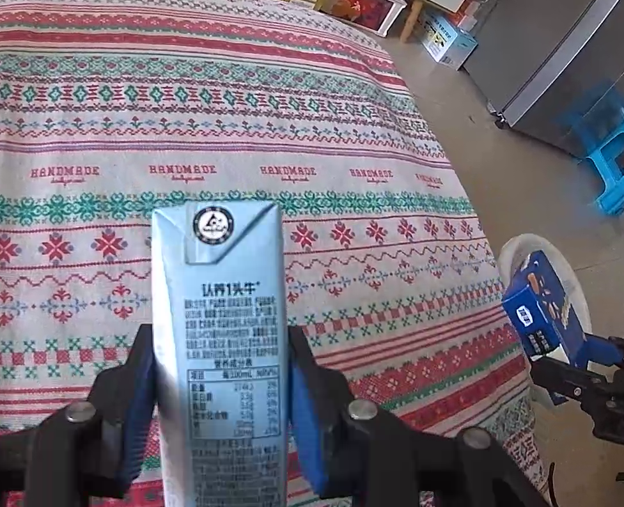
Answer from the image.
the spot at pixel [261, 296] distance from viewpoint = 3.9 inches
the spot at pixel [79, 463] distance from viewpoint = 2.1 inches
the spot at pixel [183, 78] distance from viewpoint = 9.9 inches
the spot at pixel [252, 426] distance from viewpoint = 3.7 inches
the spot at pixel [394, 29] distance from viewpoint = 47.9 inches
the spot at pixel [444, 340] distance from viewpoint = 9.7 inches
